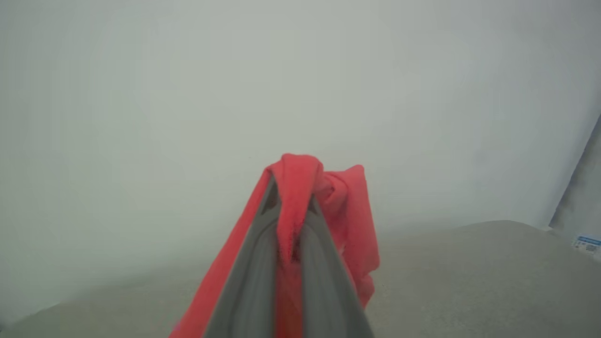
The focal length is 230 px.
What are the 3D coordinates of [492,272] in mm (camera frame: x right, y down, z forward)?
(357, 204, 405)

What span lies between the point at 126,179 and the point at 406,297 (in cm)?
58.1

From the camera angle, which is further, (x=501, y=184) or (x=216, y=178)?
(x=501, y=184)

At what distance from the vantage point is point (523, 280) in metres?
0.387

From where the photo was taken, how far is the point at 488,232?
0.533 meters

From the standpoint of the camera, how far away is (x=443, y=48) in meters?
0.521

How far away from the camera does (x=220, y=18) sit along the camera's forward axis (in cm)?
41.7

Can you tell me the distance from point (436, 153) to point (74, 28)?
827 millimetres

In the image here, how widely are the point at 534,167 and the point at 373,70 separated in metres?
0.680

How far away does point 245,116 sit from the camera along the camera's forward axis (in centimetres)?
48.5

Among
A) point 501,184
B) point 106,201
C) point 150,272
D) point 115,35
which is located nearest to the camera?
point 115,35

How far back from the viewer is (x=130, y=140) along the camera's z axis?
0.456 meters

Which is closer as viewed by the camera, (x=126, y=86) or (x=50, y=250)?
(x=126, y=86)

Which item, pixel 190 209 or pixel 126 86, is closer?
pixel 126 86

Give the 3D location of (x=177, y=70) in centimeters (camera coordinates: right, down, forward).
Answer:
(-22.9, -17.5, 43.2)

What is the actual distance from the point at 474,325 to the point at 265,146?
0.471 m

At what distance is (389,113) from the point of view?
547mm

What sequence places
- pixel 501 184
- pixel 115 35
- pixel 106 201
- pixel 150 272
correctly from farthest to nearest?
pixel 501 184 > pixel 150 272 > pixel 106 201 > pixel 115 35

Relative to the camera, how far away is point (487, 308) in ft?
1.108

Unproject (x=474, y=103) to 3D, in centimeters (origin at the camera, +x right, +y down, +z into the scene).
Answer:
(46.4, -15.4, 58.8)

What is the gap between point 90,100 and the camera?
419mm

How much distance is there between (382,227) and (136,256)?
65.5 centimetres

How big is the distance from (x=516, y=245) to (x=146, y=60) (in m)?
0.851
